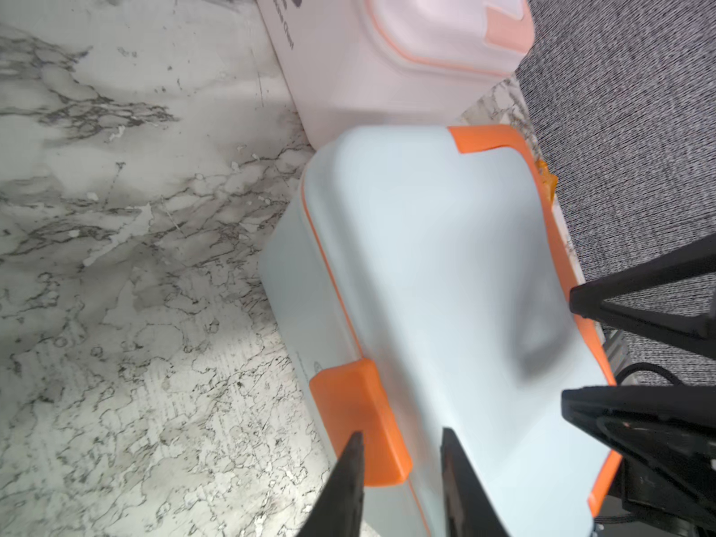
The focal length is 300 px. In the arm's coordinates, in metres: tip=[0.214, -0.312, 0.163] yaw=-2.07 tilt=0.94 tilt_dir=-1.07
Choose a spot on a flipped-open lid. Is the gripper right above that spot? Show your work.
Flipped-open lid: at (475, 36)
Spot straight below the gripper: (373, 435)
Offset right in the picture: about 0.063 m
Offset up in the picture: about 0.211 m
Picture right, in the arm's axes = (cos(yaw), sin(yaw)) = (cos(-2.07), sin(-2.07)) = (-0.479, -0.878)
Picture up, in the arm's axes = (-sin(yaw), cos(yaw)) = (0.878, -0.479)
Move = offset right * picture right + offset up * picture up = 0.063 * (-0.479, -0.878) + 0.211 * (0.878, -0.479) = (0.155, -0.156) m
New position = tip + move = (0.214, -0.312) + (0.155, -0.156) = (0.369, -0.468) m
Distance to move = sqrt(0.155^2 + (-0.156)^2) = 0.220 m
Lined up (within 0.02 m)? 0.220 >= 0.02, so no
